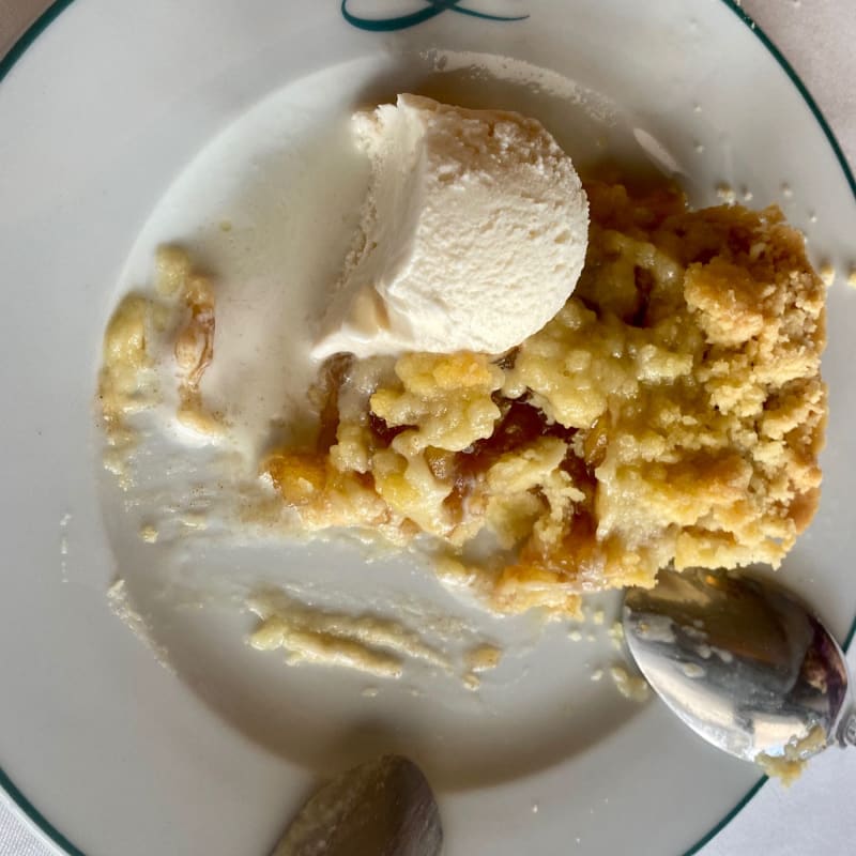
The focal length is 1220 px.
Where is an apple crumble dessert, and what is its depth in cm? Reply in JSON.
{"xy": [596, 417], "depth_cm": 26.0}
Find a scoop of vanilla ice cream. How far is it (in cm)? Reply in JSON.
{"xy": [456, 232], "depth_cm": 24.1}
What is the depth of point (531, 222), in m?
0.242
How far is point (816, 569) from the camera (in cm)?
28.8
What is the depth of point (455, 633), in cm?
29.0
